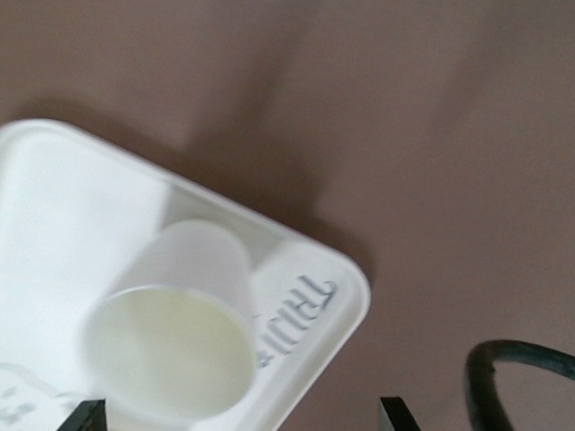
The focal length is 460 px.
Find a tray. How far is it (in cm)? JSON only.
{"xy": [64, 206], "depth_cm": 25.3}
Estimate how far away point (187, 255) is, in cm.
21.7
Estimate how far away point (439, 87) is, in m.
0.224
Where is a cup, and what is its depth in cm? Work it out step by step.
Position in the image: (168, 339)
Edge pixels: (163, 230), (174, 424)
Size in the image = sqrt((174 - 163)^2 + (424 - 230)^2) = 194 px
Real size: about 9.9 cm
Depth = focal length * real size / size in the image = 460 * 9.9 / 194 = 23.5 cm
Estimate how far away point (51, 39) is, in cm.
21.6
